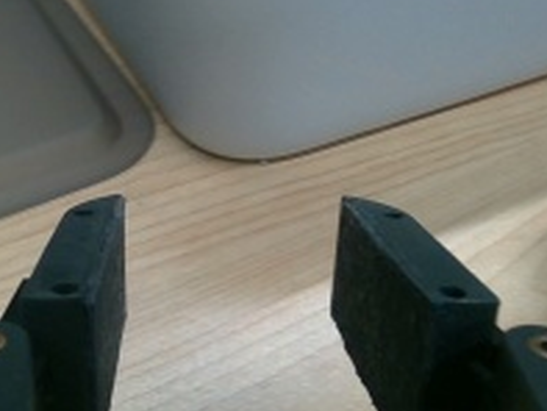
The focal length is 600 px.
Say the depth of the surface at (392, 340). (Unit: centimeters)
The surface at (392, 340) sits about 8.4 centimeters away.

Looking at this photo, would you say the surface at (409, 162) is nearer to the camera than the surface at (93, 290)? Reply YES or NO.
NO

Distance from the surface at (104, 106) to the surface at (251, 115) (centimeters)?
It's about 5.7 centimeters.

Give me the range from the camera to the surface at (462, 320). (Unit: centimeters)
Close to 7.5 centimeters.

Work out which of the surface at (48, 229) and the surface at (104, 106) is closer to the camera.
That would be the surface at (48, 229).

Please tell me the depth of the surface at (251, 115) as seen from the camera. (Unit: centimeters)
The depth is 17.1 centimeters.

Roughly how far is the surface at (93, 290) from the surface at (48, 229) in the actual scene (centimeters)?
They're about 9.7 centimeters apart.

